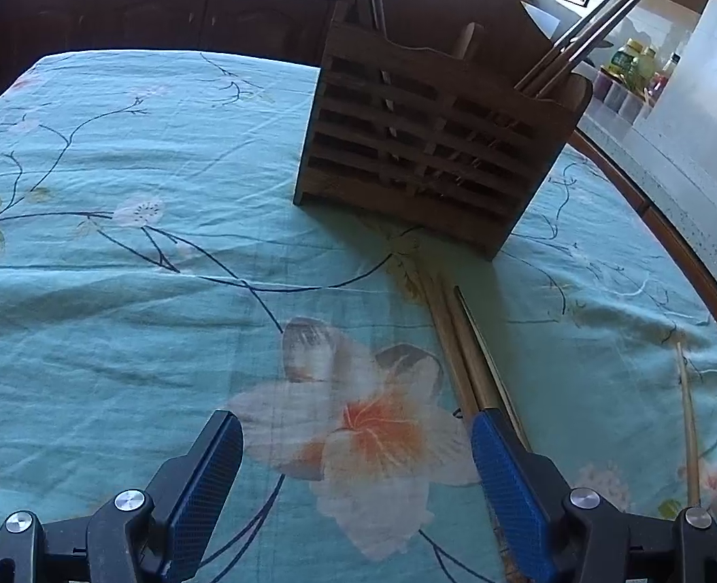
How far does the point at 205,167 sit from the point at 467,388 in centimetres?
25.0

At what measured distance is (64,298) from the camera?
19.1 cm

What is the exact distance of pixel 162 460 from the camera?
5.96 inches

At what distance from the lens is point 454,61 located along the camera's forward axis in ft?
0.731

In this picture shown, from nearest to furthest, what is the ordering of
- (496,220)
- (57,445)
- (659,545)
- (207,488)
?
(659,545) < (207,488) < (57,445) < (496,220)

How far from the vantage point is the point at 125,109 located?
1.162 feet

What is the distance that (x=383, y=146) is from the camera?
0.268 metres

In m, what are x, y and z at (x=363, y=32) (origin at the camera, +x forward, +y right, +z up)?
(0.220, 0.003, 0.151)

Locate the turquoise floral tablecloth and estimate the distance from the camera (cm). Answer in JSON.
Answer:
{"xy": [94, 278], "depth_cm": 20.6}

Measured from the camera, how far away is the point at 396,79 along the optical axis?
0.239 metres

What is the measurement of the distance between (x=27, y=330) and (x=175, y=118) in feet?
0.876

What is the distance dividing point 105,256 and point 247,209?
104 mm

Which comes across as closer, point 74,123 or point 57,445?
point 57,445

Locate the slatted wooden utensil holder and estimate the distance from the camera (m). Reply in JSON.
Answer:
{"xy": [424, 149], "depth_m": 0.267}

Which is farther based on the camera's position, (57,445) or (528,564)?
(57,445)

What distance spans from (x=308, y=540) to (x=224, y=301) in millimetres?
130

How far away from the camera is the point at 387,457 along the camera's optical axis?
18.2 centimetres

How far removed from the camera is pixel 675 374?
0.945 ft

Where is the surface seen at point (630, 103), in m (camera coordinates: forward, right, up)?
(0.951, 0.762, 0.532)
